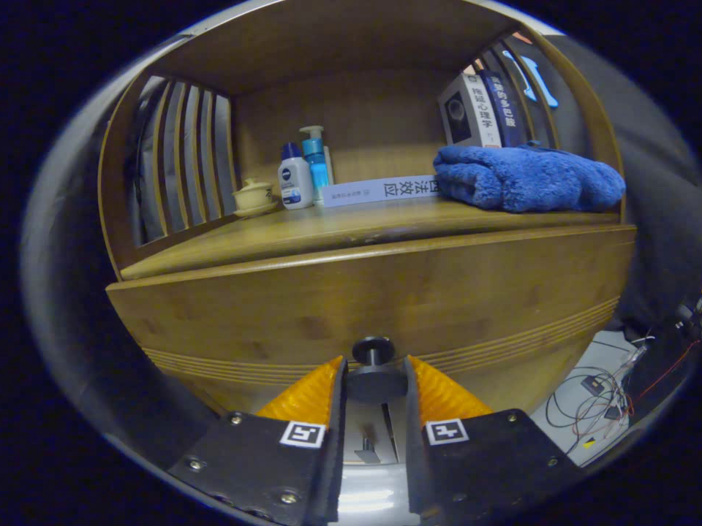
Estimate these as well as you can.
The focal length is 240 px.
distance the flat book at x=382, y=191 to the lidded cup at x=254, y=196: 23.2 cm.
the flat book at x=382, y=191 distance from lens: 30.5 cm.
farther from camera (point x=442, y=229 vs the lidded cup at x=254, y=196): The lidded cup at x=254, y=196.
